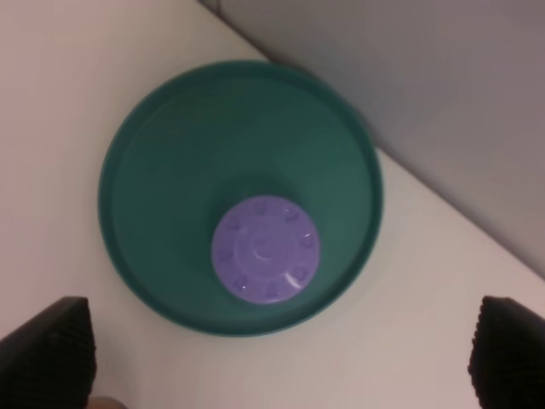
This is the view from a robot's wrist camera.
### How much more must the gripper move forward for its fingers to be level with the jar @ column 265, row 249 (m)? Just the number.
0.240

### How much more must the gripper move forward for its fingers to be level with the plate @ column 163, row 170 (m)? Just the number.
0.302

